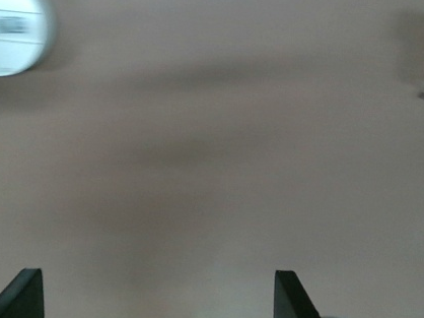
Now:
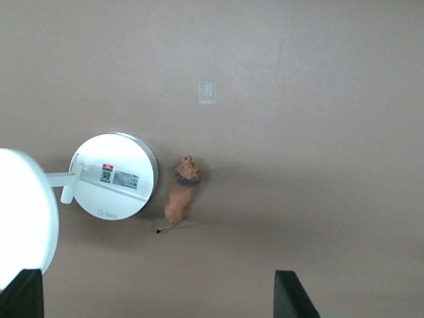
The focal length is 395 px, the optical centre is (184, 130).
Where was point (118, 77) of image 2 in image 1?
out of view
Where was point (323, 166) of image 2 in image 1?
out of view
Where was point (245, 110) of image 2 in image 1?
out of view
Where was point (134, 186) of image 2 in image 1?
[22, 29]
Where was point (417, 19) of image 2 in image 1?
out of view
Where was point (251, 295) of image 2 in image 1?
[190, 124]
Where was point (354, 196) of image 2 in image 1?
out of view
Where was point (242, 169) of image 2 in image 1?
out of view
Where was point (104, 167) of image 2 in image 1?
out of view
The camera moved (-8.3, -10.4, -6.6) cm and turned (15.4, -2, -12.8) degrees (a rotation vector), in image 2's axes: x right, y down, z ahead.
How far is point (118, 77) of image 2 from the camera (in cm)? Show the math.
Match in image 1: out of view, so can't triangulate
Estimated depth ≈ 55.4 cm
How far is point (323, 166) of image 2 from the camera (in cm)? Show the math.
Match in image 1: out of view, so can't triangulate
Estimated depth ≈ 53.6 cm
